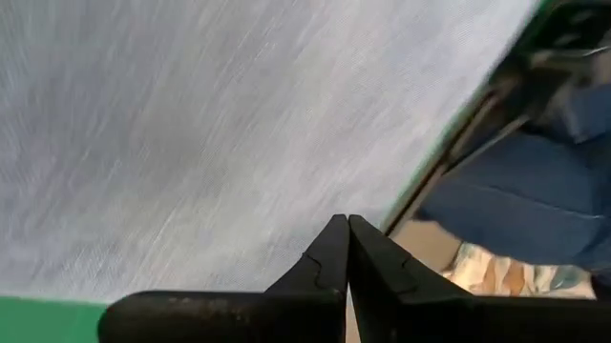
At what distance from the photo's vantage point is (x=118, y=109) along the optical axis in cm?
11.7

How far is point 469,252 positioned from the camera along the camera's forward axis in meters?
1.752

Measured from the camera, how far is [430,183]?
21.9 cm

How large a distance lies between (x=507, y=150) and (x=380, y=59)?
1.273ft

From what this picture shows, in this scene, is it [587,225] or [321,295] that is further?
[587,225]

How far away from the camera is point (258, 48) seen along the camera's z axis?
0.454ft

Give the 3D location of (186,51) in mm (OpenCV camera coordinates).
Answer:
(-49, -50, 124)

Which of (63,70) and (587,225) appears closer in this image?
(63,70)

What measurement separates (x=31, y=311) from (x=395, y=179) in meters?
0.194

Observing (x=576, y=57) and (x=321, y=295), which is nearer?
(x=321, y=295)

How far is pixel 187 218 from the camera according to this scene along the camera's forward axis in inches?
5.69

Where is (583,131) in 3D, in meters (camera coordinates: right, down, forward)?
(0.461, -0.072, 0.512)

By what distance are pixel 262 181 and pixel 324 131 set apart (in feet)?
0.142

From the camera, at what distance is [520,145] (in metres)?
0.472

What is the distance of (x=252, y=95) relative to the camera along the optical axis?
0.469ft

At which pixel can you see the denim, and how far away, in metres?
(191, 124), 0.133 metres

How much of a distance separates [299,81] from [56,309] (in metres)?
0.146

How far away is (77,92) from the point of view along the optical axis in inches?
4.29
